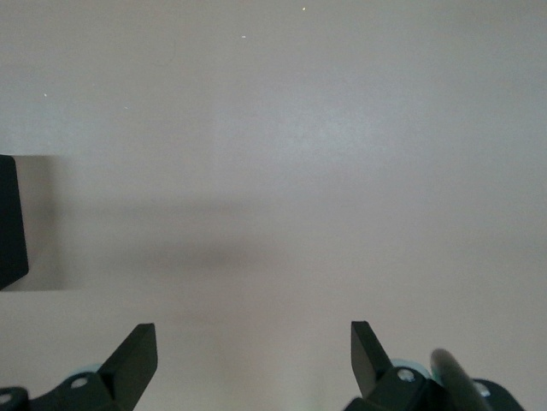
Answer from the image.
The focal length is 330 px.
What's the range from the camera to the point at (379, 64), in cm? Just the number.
57.6
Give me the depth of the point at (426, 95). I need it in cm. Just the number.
58.4
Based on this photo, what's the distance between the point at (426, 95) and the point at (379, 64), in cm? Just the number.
10.1
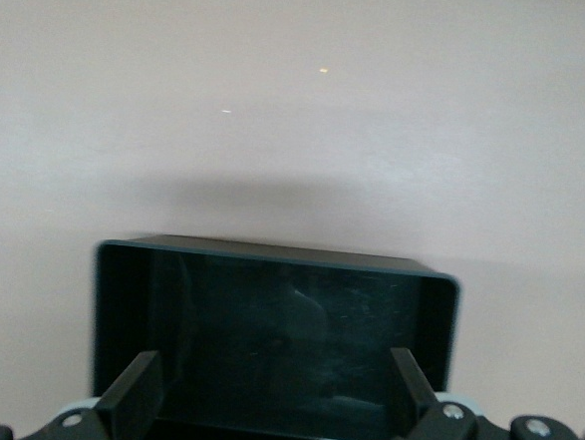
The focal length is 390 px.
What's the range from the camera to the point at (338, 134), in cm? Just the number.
41.3
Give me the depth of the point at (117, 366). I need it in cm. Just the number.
39.8
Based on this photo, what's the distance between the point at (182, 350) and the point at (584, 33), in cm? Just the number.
55.1
